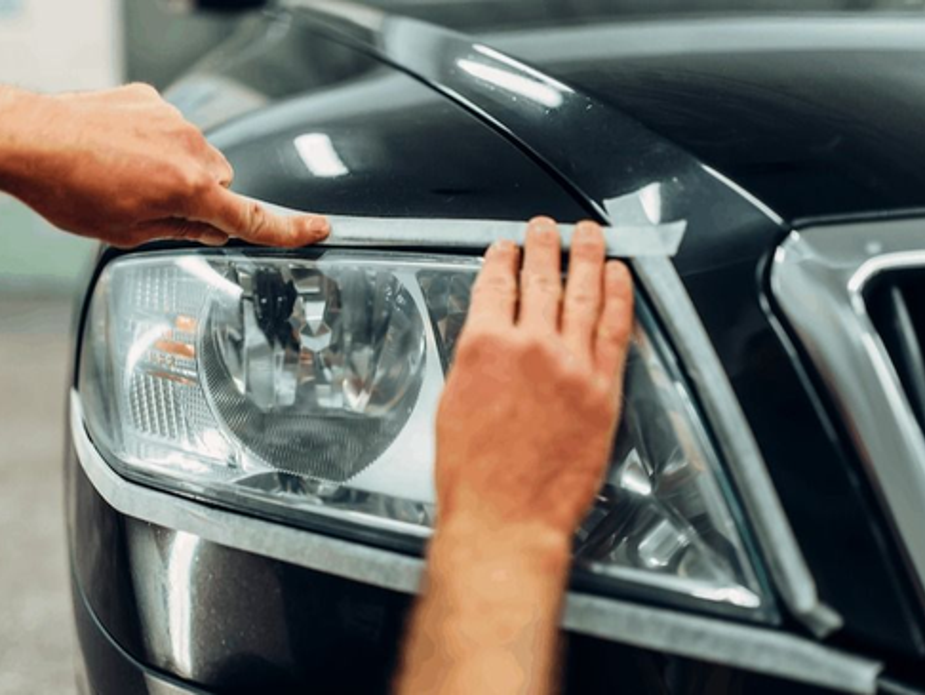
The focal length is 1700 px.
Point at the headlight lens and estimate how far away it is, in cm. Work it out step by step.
Location: (366, 406)
Endpoints: (86, 326), (731, 509)
Apparent span = sqrt((731 - 86)^2 + (509 - 326)^2) = 670 px
Real span ≈ 42.0 cm
Depth = focal length * real span / apparent span = 1700 * 42.0 / 670 = 106.6 cm
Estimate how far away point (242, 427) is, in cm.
107.7
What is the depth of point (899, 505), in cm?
93.6
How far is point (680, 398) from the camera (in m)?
0.968
